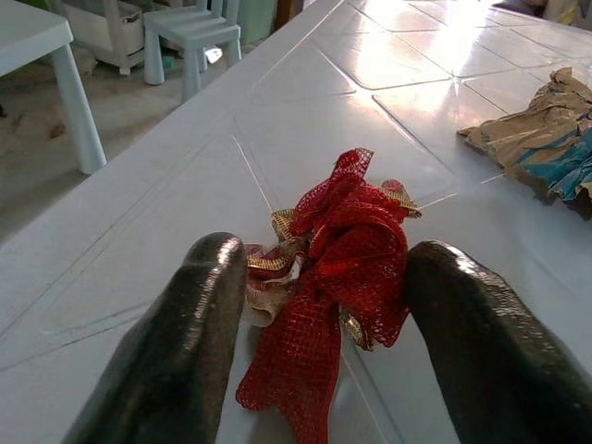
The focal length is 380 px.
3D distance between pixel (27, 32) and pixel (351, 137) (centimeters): 97.2
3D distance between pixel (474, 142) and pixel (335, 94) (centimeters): 10.2
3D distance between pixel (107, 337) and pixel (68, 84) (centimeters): 104.7
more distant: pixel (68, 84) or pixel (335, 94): pixel (68, 84)
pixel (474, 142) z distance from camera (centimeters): 24.6
